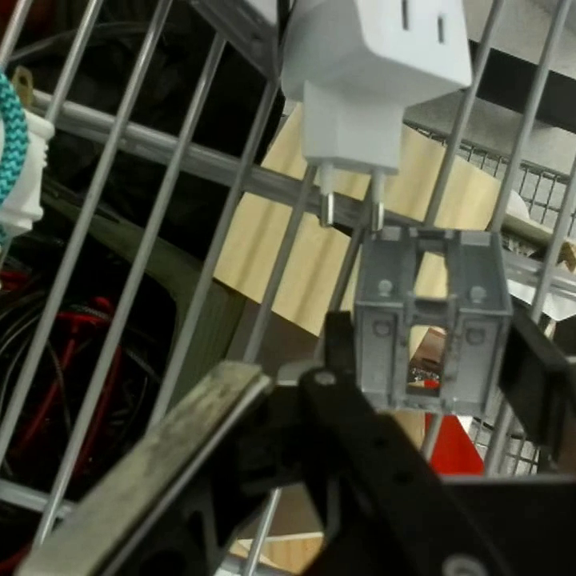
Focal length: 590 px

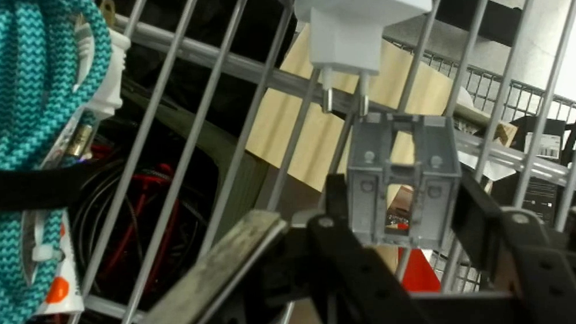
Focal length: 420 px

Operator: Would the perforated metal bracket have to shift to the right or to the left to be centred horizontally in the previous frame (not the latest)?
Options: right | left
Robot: left
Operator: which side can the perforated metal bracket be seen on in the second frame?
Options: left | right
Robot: right
